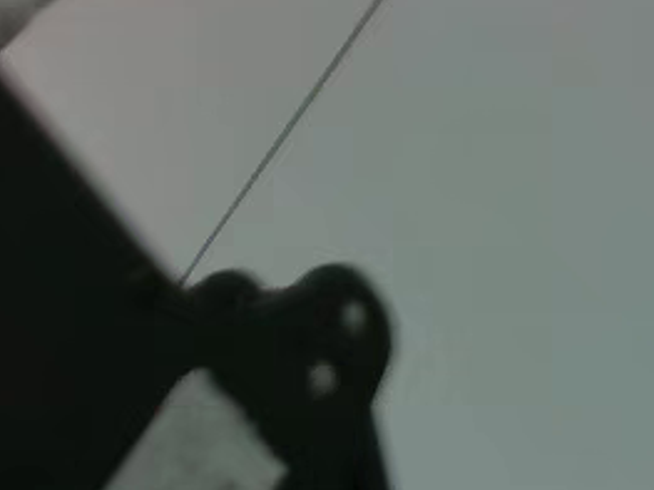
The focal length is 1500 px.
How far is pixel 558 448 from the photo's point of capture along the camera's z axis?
1.478 ft

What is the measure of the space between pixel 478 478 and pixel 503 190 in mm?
93

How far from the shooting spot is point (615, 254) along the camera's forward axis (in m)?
0.451

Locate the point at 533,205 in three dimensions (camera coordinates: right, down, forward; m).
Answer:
(0.065, -0.013, 0.476)

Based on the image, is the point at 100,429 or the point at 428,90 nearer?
the point at 100,429

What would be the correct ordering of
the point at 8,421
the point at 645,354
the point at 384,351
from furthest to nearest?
1. the point at 645,354
2. the point at 384,351
3. the point at 8,421

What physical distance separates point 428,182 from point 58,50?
20.3cm

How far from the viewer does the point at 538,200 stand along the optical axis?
0.475 metres

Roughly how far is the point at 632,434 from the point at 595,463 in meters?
0.015

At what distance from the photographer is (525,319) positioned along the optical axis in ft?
1.537

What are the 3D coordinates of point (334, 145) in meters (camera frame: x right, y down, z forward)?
(0.003, -0.035, 0.541)

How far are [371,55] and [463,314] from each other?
107 mm

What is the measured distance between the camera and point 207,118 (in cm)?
57.7

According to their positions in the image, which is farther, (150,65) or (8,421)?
(150,65)

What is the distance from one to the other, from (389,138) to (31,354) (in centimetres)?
37.9

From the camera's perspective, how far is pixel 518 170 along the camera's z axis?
0.483 m

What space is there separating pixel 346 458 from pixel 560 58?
323mm

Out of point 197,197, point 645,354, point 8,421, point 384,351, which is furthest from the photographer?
point 197,197

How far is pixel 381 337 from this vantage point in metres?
0.180

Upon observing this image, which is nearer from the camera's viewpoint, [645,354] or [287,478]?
[287,478]

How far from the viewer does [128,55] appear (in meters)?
0.610

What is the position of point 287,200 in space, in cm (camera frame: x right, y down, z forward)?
(-1.4, -1.6, 55.0)

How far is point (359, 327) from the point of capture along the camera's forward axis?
0.178m
